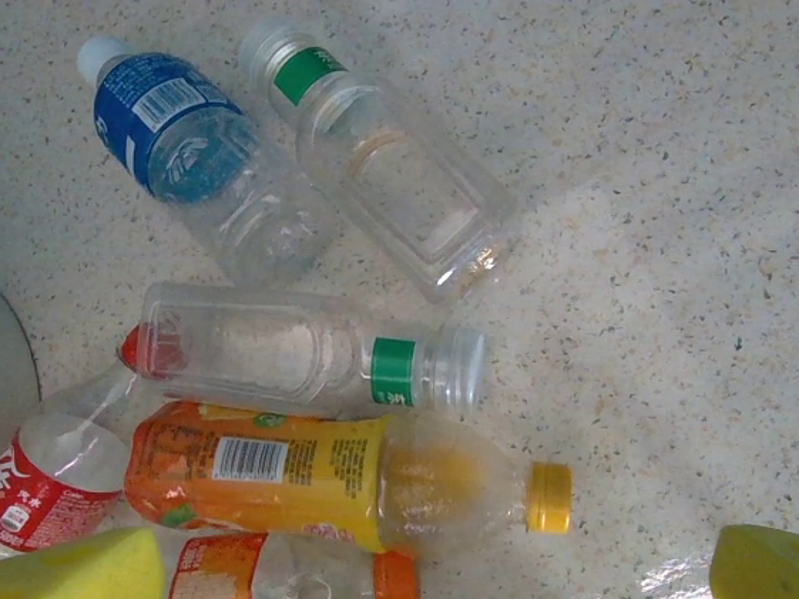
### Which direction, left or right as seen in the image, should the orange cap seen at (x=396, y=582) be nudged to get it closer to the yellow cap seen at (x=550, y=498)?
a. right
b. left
a.

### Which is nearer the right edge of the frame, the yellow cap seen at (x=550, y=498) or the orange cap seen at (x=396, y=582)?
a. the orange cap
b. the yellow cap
b.

